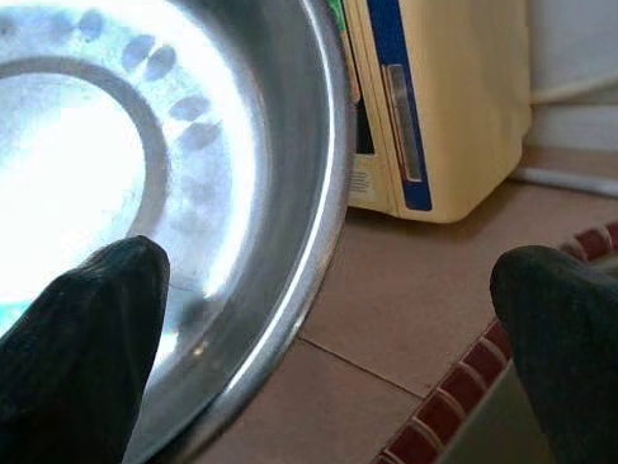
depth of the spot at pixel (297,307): 8.9 centimeters
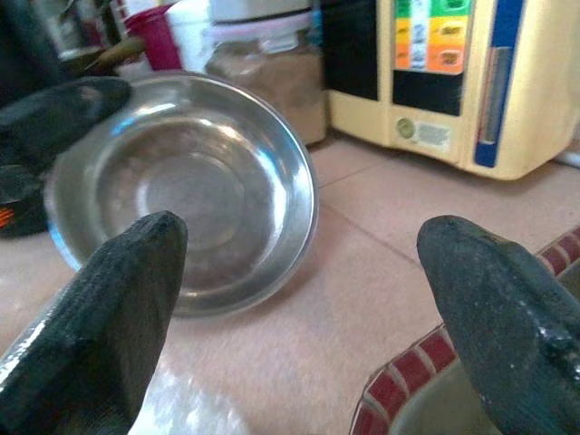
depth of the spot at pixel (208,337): 22.4 centimeters
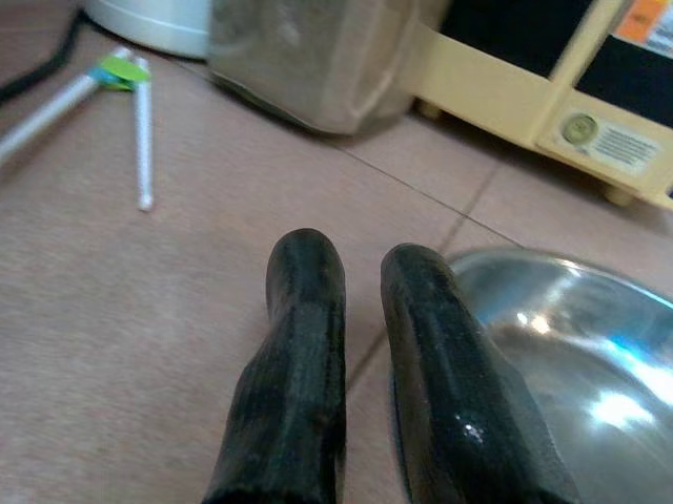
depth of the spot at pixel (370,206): 22.1 centimeters
